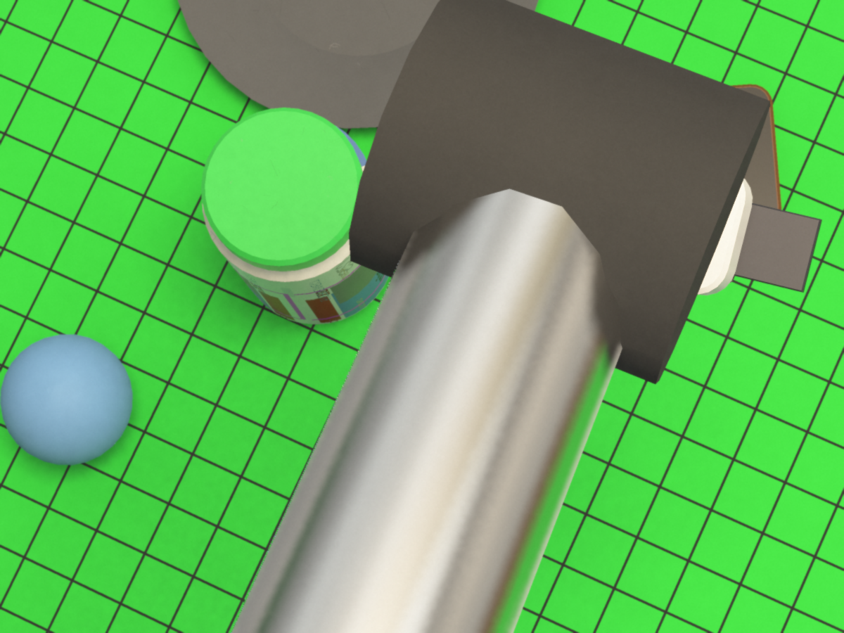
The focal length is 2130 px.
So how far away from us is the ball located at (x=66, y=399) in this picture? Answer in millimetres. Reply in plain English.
The z-distance from the camera to the ball located at (x=66, y=399) is 933 mm.
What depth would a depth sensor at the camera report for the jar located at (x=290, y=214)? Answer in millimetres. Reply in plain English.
From where the picture was taken, the jar located at (x=290, y=214) is about 872 mm away.
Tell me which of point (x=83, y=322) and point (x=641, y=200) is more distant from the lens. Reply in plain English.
In this photo, of point (x=83, y=322) and point (x=641, y=200), the more distant one is point (x=83, y=322).
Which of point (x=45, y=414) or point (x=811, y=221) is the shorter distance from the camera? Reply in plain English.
In this photo, of point (x=45, y=414) and point (x=811, y=221), the one closer to the camera is point (x=811, y=221).
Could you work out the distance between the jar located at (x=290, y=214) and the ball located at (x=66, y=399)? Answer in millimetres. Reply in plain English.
The 3D distance between the jar located at (x=290, y=214) and the ball located at (x=66, y=399) comes to 142 mm.
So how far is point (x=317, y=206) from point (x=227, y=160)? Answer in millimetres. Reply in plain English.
Point (x=227, y=160) lies at a distance from point (x=317, y=206) of about 43 mm.
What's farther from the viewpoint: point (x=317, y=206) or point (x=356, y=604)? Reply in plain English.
Ranking point (x=317, y=206) and point (x=356, y=604) by depth, the farther comes out as point (x=317, y=206).
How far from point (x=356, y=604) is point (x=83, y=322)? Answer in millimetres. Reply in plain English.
The estimated distance from point (x=356, y=604) to point (x=83, y=322) is 607 mm.
